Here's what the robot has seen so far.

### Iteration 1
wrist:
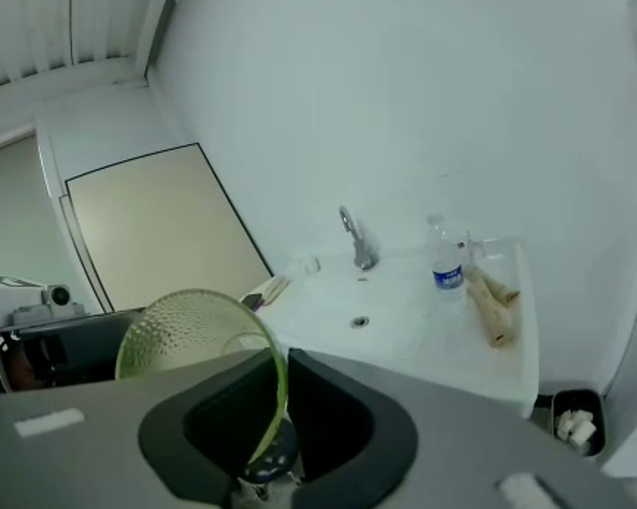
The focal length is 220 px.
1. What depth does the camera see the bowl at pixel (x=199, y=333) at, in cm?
Approximately 12.4 centimetres.
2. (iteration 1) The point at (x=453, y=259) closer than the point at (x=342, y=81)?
yes

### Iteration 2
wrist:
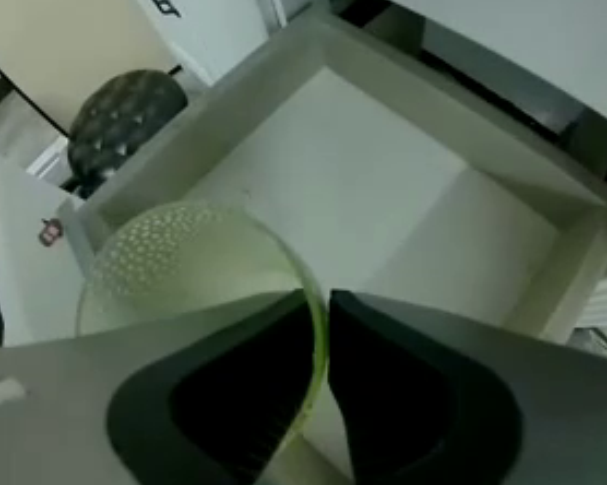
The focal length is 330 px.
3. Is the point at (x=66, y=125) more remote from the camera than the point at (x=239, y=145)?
yes
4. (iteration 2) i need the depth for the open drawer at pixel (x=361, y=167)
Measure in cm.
It's 23.9 centimetres away.
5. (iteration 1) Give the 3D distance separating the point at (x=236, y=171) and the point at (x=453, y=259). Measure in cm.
roughly 119.9 centimetres
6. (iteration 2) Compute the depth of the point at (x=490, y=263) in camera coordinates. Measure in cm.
Looks like 20.7 centimetres.
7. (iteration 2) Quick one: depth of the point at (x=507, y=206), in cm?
About 20.8 centimetres from the camera.
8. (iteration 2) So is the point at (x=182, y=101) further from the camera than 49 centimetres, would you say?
yes
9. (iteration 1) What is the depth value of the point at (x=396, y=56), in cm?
50.1 centimetres, roughly.
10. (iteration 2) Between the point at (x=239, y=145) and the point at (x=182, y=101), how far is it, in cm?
The distance is about 58.1 centimetres.
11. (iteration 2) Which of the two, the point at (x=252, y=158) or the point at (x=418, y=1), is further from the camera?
The point at (x=252, y=158), by depth.
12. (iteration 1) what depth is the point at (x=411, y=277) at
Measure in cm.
About 71.1 centimetres from the camera.
